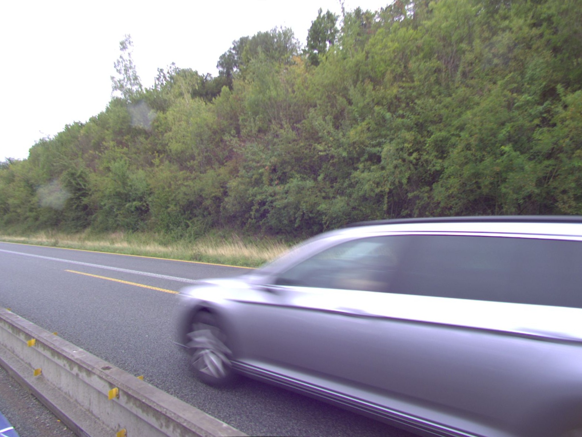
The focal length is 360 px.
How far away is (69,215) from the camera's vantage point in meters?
28.4

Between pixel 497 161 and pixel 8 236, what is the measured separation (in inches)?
1699

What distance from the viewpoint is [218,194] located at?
18145 millimetres

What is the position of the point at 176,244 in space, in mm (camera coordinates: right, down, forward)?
(-5833, 1287, 18161)

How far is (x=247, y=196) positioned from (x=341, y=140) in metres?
4.81

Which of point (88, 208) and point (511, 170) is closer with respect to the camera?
point (511, 170)

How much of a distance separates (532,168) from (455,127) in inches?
119

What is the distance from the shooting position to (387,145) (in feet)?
46.1

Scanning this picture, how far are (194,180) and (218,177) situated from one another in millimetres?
1626

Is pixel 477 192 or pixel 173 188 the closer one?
pixel 477 192

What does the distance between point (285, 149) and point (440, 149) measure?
6144mm

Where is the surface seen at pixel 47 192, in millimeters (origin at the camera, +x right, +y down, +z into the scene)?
(-23858, -2453, 33852)

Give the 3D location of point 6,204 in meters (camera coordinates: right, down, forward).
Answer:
(-31.79, -1.54, 38.22)

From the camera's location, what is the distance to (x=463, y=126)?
1278 centimetres

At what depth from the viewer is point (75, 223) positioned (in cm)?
2803

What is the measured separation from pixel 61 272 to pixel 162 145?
19.1 m

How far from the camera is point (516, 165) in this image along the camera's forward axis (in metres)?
10.4

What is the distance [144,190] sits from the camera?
23195 mm

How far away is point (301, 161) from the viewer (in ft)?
59.8

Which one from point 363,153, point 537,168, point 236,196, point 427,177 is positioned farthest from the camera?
point 236,196

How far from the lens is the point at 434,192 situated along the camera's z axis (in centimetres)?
1194

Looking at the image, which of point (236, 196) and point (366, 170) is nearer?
point (366, 170)

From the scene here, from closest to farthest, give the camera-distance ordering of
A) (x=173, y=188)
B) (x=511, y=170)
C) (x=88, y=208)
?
(x=511, y=170), (x=173, y=188), (x=88, y=208)
